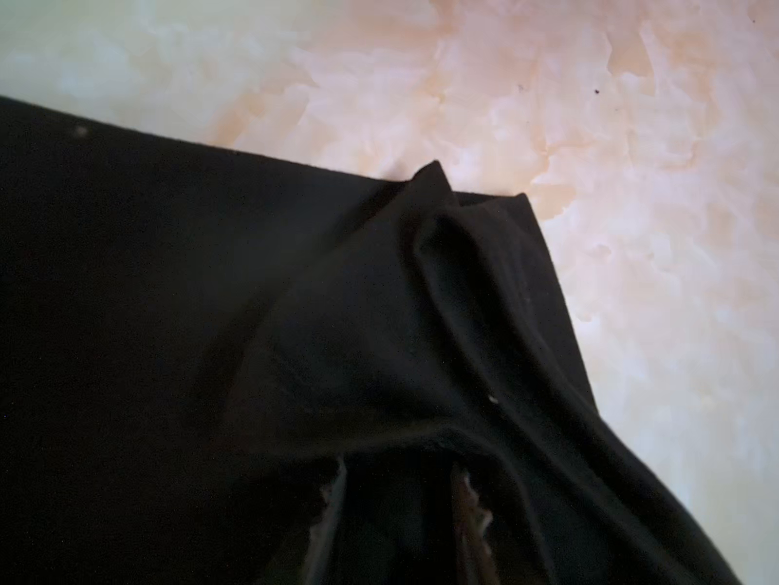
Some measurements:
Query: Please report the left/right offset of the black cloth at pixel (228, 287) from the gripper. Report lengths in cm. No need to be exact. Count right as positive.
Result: -6
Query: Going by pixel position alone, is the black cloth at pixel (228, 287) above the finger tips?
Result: yes
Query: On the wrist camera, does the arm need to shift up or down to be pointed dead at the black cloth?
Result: up
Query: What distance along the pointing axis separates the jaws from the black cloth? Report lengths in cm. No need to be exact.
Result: 3
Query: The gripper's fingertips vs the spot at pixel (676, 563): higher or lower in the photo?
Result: higher
